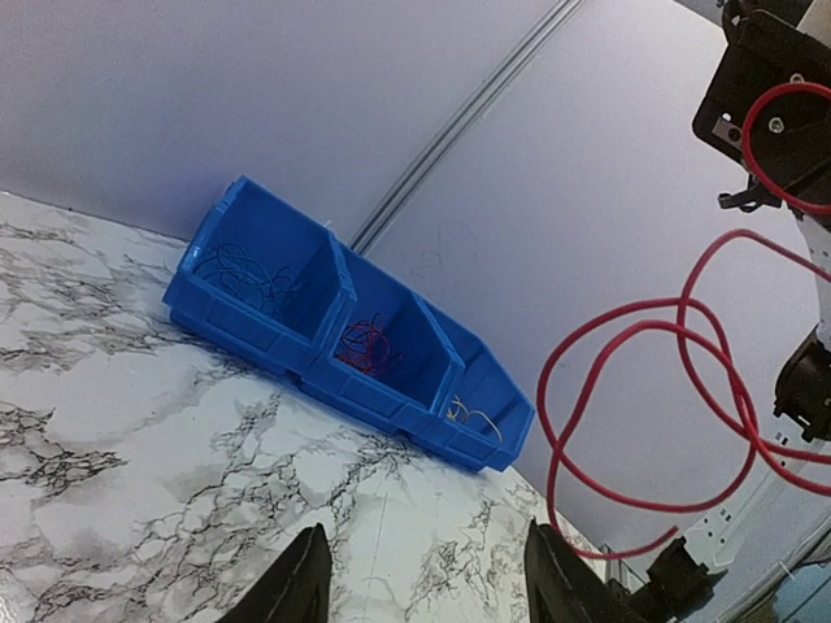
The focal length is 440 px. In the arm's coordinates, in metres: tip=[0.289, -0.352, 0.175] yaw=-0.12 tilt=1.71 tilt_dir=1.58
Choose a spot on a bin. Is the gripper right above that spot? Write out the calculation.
Bin: at (313, 370)
Spot straight below the gripper: below the image
Gap right in the image ≈ -0.040 m
Gap up in the image ≈ 0.306 m
Image right, in the arm's axes = (cos(yaw), sin(yaw)) = (cos(-0.12), sin(-0.12)) = (0.993, -0.120)
Image up, in the arm's axes = (-sin(yaw), cos(yaw)) = (0.120, 0.993)
Move = gap right × image right + gap up × image up = -0.040 × (0.993, -0.120) + 0.306 × (0.120, 0.993) = (-0.003, 0.309) m
New position = tip + move = (0.289, -0.352) + (-0.003, 0.309) = (0.286, -0.043) m
Length of the move = √((-0.003)² + 0.309²) = 0.309 m
Lined up (within 0.02 m)? 0.309 ≥ 0.02, so no
